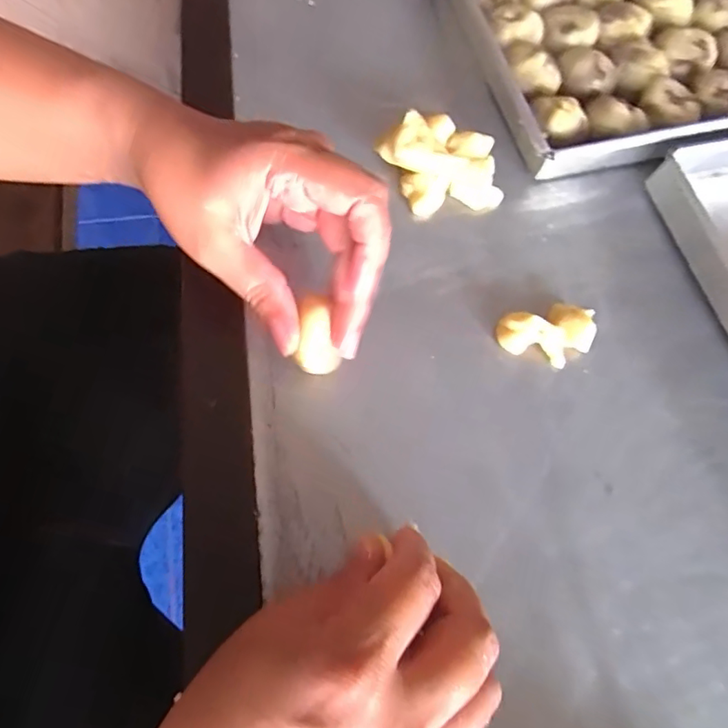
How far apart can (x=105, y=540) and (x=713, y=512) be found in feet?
1.228

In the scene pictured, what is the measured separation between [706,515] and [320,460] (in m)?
0.204

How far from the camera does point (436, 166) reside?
1.151 ft

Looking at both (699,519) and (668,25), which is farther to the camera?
(668,25)

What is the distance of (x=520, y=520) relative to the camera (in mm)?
286

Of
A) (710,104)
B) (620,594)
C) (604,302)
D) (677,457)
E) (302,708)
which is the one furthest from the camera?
(710,104)

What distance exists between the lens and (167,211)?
0.846ft

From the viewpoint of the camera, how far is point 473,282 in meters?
0.339

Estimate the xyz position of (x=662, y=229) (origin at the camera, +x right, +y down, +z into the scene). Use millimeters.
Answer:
(189, -86, 374)

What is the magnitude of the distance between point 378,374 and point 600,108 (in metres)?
0.230

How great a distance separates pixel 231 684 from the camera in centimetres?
18.9

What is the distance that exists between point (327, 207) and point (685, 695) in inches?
10.96

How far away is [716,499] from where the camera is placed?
0.306m

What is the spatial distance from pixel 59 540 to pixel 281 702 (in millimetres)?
256

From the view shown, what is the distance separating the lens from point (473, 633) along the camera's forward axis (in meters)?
0.208

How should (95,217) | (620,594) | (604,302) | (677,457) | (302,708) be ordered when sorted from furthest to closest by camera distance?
(95,217) > (604,302) > (677,457) > (620,594) > (302,708)

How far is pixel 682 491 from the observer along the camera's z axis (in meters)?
0.306

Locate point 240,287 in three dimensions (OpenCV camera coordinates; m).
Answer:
(-0.062, -0.038, 0.267)

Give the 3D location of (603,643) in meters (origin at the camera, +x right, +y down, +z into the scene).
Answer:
(0.112, 0.133, 0.266)

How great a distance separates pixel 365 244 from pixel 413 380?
0.097 meters

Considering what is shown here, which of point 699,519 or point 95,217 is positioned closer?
point 699,519

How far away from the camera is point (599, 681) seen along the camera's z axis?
0.847 ft

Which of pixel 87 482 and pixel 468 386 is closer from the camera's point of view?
pixel 468 386
